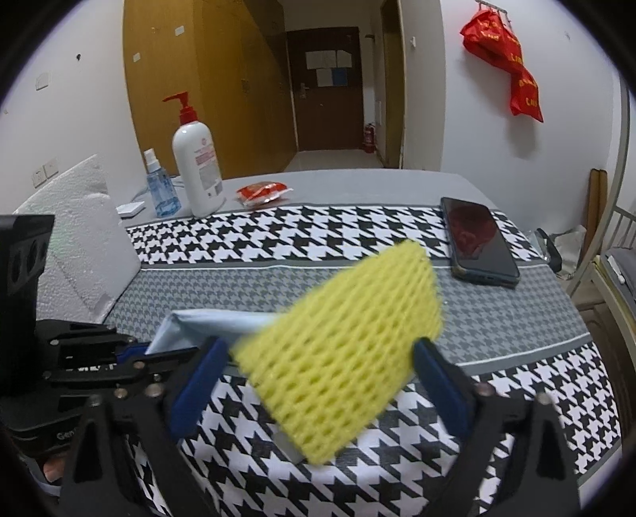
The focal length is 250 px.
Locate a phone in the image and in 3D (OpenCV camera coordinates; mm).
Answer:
(477, 243), at (171, -30, 221)

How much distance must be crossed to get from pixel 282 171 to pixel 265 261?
9.103 feet

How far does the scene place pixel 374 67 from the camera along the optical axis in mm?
2418

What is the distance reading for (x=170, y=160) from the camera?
1247 millimetres

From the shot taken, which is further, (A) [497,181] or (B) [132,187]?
(B) [132,187]

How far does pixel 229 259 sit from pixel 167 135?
1472 mm

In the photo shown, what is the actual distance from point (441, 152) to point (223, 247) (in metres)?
1.21

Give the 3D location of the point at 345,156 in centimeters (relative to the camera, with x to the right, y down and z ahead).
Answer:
(37.8, -159.1, 312.2)

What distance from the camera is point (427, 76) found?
942mm

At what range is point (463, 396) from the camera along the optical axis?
0.06 m

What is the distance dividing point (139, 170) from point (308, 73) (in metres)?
2.82

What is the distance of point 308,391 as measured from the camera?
9.3 cm

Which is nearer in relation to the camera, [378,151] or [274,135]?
[274,135]

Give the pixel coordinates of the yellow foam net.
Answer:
[342,350]

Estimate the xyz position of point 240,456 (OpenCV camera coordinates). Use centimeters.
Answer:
(-4.6, 10.9, 10.7)

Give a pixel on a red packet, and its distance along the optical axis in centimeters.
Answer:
[262,191], 32.7 centimeters

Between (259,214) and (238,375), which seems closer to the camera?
(238,375)

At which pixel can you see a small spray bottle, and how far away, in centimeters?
(161, 191), 35.0 centimeters

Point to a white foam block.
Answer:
[76,239]

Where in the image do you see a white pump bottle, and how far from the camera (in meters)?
(199, 171), 0.299 meters

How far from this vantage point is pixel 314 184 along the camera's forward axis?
15.29 inches

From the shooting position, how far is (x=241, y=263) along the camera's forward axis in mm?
245

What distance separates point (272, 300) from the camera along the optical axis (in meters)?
0.20
